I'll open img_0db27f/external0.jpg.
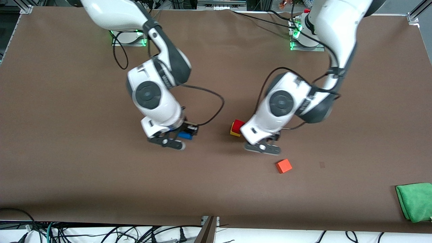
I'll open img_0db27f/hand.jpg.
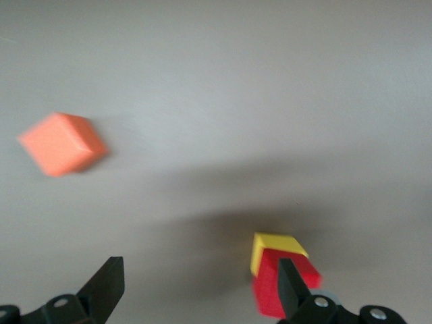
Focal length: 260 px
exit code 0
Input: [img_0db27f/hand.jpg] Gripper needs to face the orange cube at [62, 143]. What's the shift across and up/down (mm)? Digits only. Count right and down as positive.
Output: -149, -75
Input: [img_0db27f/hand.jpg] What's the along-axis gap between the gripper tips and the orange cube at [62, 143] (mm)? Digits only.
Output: 108
